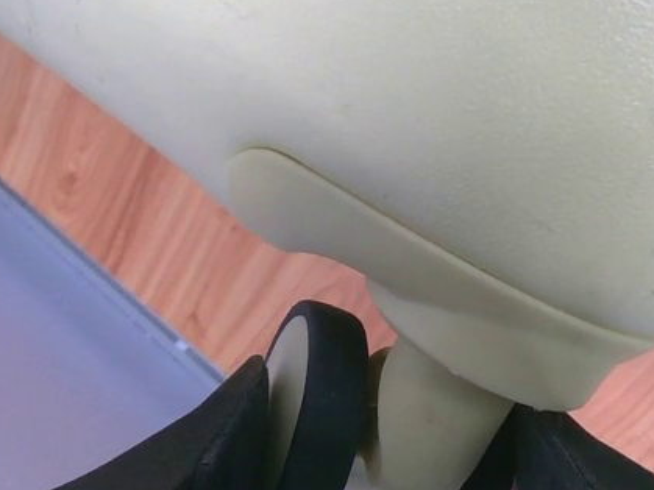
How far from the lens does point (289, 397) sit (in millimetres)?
125

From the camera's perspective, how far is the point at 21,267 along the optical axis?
1.638 feet

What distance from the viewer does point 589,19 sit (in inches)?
2.72

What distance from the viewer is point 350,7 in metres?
0.075

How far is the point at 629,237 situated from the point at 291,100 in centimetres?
4.3

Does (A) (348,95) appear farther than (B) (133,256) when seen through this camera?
No

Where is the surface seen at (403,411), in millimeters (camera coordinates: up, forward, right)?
(-28, 112, 13)

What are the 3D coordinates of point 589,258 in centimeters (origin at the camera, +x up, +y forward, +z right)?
(-0.2, 7.8, 3.2)

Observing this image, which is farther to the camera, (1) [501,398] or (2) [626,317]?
(1) [501,398]

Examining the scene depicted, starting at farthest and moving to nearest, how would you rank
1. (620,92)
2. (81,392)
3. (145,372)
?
(145,372), (81,392), (620,92)

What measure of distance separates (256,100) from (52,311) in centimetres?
43.9

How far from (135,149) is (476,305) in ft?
1.245

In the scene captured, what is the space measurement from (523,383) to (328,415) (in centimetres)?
3.6

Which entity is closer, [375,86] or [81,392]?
[375,86]

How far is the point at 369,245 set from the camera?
89 millimetres

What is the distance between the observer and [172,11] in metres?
0.083

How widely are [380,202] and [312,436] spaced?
5.0 cm

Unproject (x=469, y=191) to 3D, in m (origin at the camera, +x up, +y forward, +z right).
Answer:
(0.006, 0.079, 0.017)

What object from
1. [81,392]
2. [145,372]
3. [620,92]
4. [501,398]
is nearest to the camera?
[620,92]

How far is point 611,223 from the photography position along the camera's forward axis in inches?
2.98

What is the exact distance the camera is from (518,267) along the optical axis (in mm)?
81

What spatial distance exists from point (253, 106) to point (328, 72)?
0.011 m

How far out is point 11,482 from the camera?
0.366 metres
